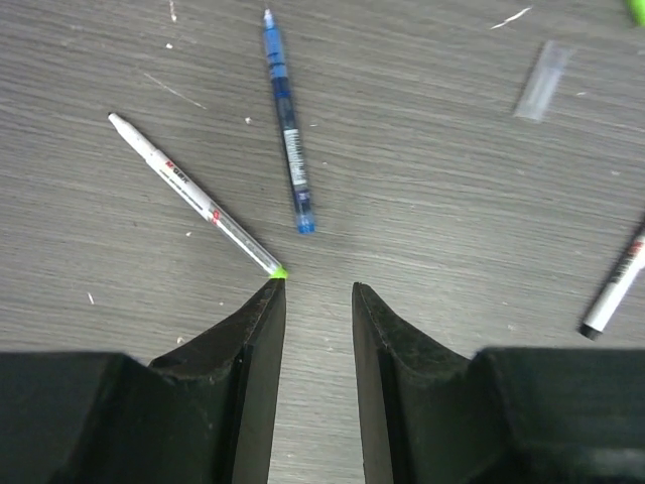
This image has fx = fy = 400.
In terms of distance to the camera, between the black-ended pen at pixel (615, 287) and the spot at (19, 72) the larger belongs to the black-ended pen at pixel (615, 287).
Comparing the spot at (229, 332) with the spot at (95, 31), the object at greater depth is the spot at (95, 31).
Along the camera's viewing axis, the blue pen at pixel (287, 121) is 8.4 in out.
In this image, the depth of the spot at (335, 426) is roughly 10.1 in.
